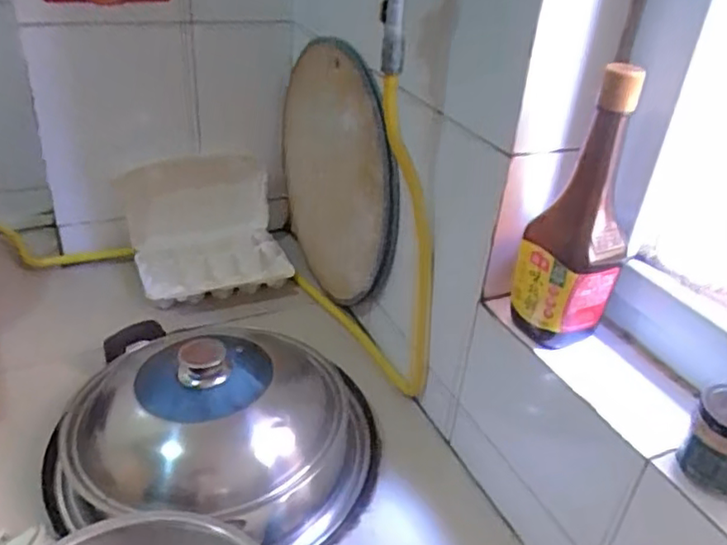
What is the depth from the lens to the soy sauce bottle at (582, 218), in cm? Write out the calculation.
Opposite edges: (643, 71), (535, 342)
True span parallel to the image plane ≈ 28.2 cm
Apparent span = √((643 - 535)² + (342 - 71)²) = 292 px
Focal length ≈ 640 px
Distance from the camera = focal length × true span / apparent span = 640 × 28.2 / 292 = 61.8 cm
